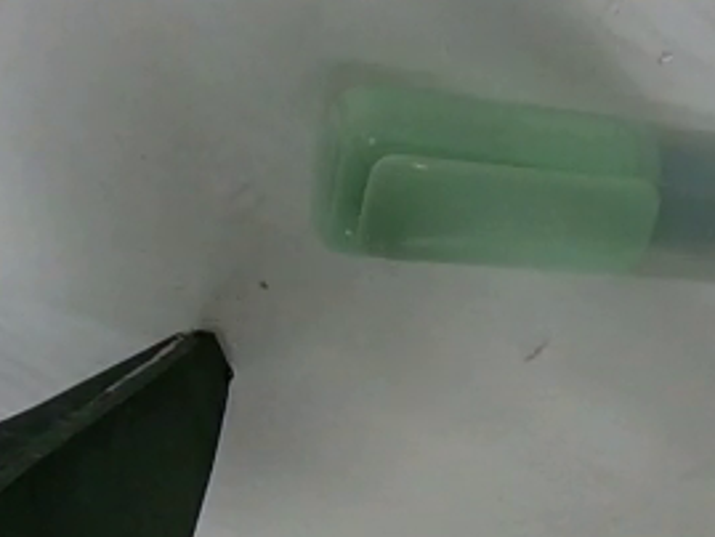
Operator: How far apart, point to point, are the surface at (429, 288) and the green highlighter near (655, 214)?
a: 3.5 cm b: 6.6 cm
Robot: a
Operator: Report the depth value at the surface at (91, 94).
a: 13.2 cm b: 20.7 cm
Robot: a
Operator: How far do you reckon the surface at (610, 291) is from the surface at (389, 227)?
a: 4.5 cm b: 2.4 cm
Robot: a
Operator: how far away is the surface at (91, 94) from the surface at (689, 155)
a: 8.1 cm b: 5.7 cm
Robot: a
Operator: Nearer to camera: the surface at (610, 291), or the surface at (554, 232)?
a: the surface at (610, 291) b: the surface at (554, 232)
Robot: b
